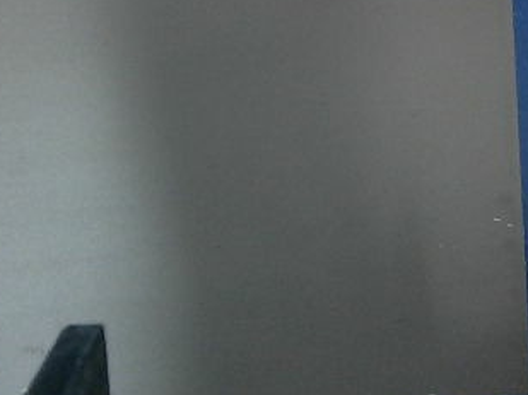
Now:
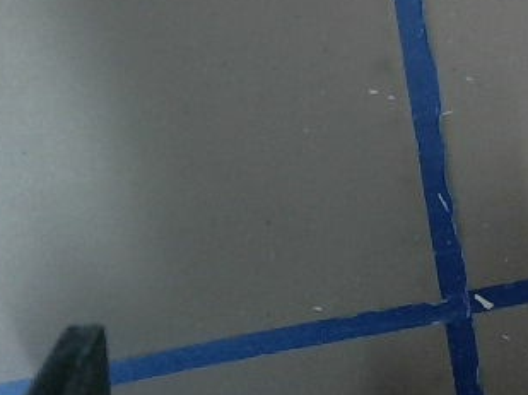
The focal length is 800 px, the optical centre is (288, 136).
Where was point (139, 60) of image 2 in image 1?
[319, 182]
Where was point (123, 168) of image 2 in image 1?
[293, 266]
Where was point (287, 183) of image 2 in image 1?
[421, 288]
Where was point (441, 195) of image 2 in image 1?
out of view
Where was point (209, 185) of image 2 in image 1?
[358, 285]
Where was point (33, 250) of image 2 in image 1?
[208, 329]
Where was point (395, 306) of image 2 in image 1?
out of view
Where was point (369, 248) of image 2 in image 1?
[479, 346]
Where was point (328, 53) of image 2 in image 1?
[465, 188]
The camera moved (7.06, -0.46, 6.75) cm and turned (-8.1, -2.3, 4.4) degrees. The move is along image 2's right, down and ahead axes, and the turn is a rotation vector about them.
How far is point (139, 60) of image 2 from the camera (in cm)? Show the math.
Match in image 1: (319, 182)
Lens distortion: small
Without the rotation = (319, 182) rotated by (8.1, 2.3, -4.4) degrees = (350, 65)
Shift in x = 350 - 139 = 211 px
Pixels from centre = 350 - 288 = 62 px
Depth = (focal length * move right - pixels from centre * move ahead) / shift = (800 * 7.06 - 62 * 6.75) / 211 = (5648 - 418.5) / 211 = 5229.5 / 211 = 24.8 cm
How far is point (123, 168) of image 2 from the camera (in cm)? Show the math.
Match in image 1: (293, 266)
Lens distortion: small
Without the rotation = (293, 266) rotated by (8.1, 2.3, -4.4) degrees = (330, 150)
Shift in x = 330 - 123 = 207 px
Pixels from centre = 330 - 288 = 42 px
Depth = (focal length * move right - pixels from centre * move ahead) / shift = (800 * 7.06 - 42 * 6.75) / 207 = (5648 - 283.5) / 207 = 5364.5 / 207 = 25.9 cm
